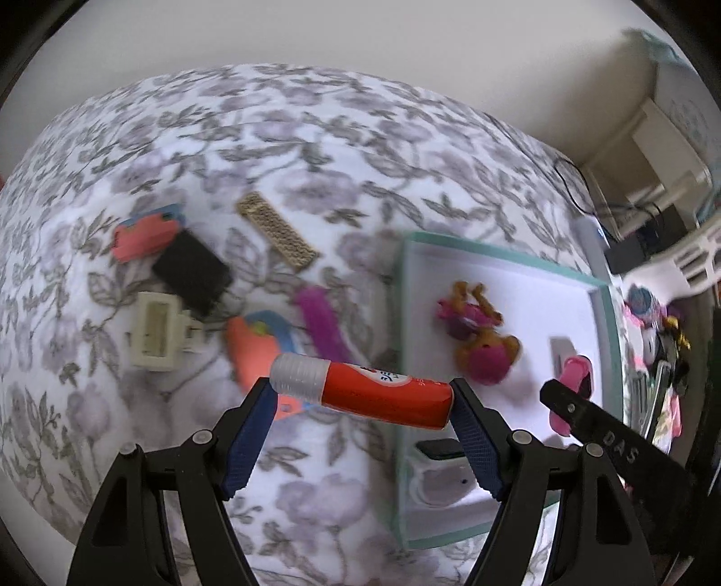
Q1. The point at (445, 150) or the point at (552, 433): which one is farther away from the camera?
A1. point at (445, 150)

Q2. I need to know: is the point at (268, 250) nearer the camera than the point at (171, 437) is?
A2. Nope.

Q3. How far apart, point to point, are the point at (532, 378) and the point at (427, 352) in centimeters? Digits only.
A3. 11.6

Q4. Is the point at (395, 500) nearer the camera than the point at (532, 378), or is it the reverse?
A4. point at (395, 500)

